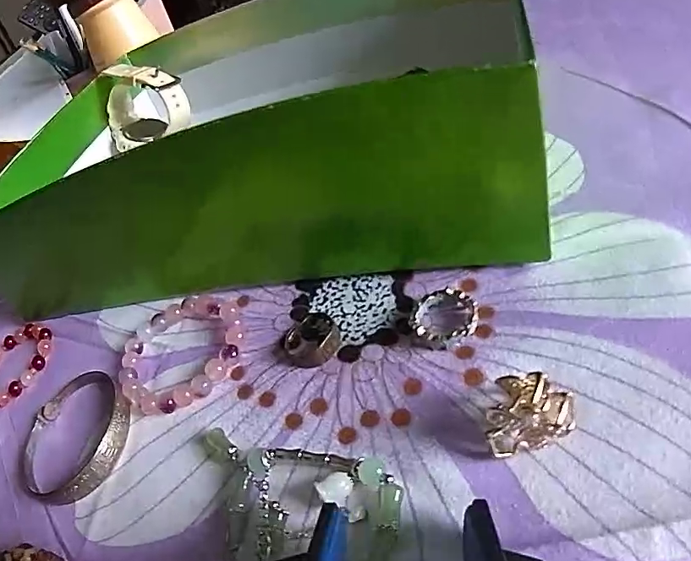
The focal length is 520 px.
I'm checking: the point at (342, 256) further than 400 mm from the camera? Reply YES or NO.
NO

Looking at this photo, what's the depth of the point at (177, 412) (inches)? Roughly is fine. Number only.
7

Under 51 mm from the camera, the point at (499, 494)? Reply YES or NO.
NO

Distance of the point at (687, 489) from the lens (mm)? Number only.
103

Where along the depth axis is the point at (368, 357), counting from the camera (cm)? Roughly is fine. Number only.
17

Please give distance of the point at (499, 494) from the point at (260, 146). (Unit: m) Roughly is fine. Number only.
0.12

